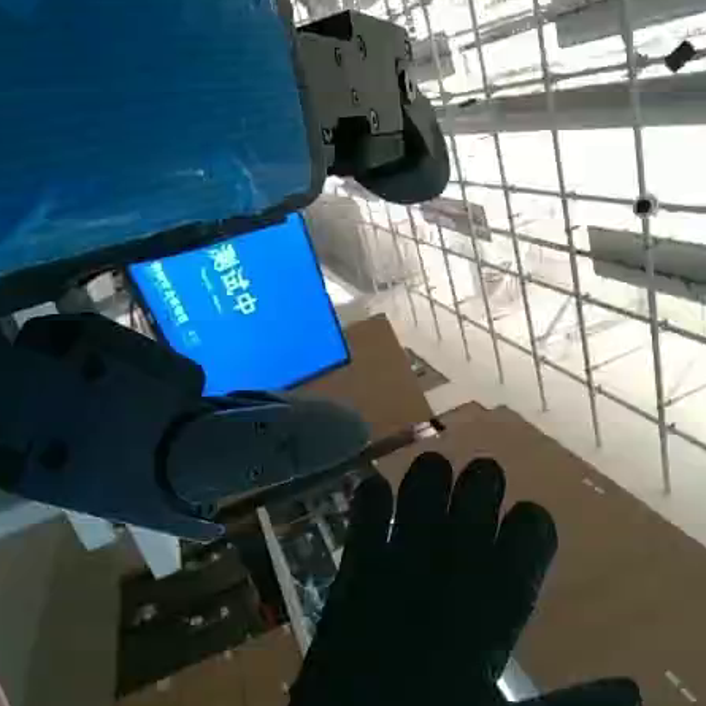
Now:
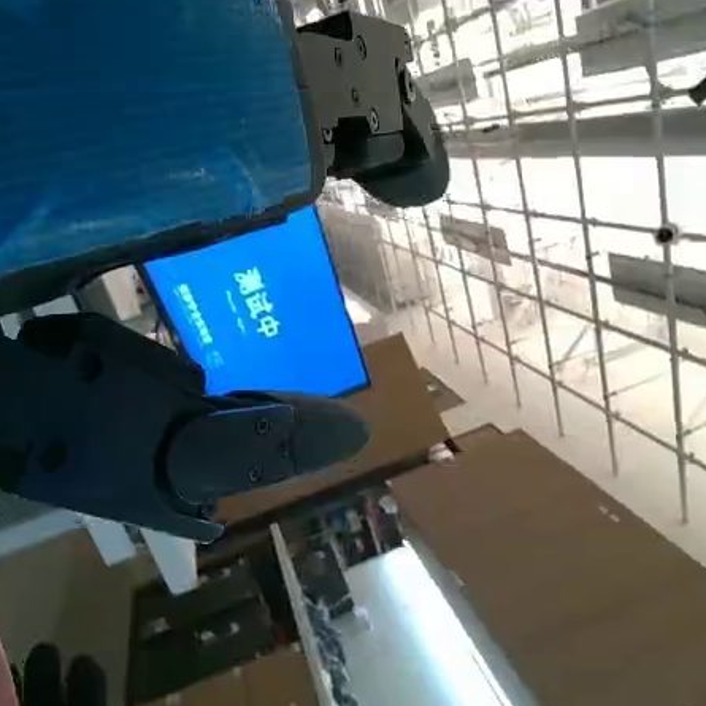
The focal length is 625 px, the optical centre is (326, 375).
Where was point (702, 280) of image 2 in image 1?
[680, 250]
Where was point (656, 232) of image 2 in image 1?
[634, 203]
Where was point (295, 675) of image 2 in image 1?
[286, 655]
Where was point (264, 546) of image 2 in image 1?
[251, 530]
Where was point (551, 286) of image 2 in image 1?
[531, 261]
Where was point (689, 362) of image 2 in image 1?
[669, 333]
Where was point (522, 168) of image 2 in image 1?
[500, 143]
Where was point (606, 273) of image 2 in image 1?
[586, 247]
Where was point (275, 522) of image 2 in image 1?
[261, 506]
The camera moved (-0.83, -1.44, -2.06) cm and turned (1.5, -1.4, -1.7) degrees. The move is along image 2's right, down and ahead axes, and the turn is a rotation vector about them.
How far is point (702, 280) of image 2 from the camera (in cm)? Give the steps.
In image 1: (680, 250)
Lens distortion: small
With the camera's turn undone = (680, 250) rotated by (-1.5, 1.4, 1.7) degrees = (702, 276)
Disparity in y = 276 − 280 = -4 px, too small to triangulate
Depth by eye ≈ 290.5 cm
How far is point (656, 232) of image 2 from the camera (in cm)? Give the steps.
In image 1: (634, 203)
Lens distortion: small
With the camera's turn undone = (634, 203) rotated by (-1.5, 1.4, 1.7) degrees = (656, 228)
Disparity in y = 228 − 232 = -4 px, too small to triangulate
Depth by eye ≈ 304.1 cm
